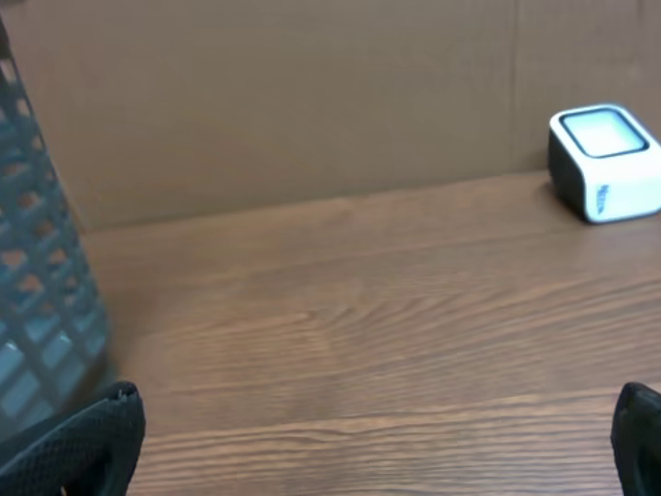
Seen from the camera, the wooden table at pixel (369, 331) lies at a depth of 14.7 inches.
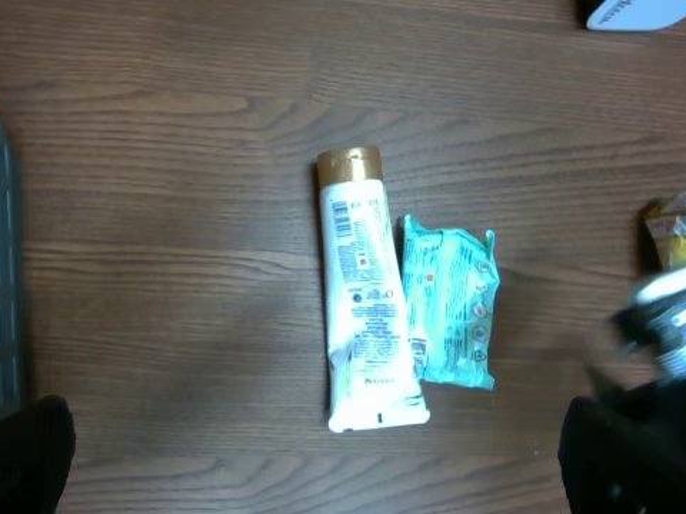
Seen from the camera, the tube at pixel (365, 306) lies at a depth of 13.4 inches.
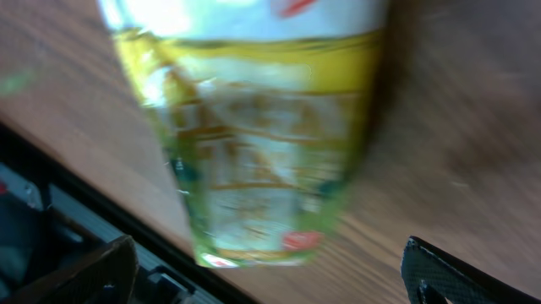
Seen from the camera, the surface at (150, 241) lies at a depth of 10.3 inches.
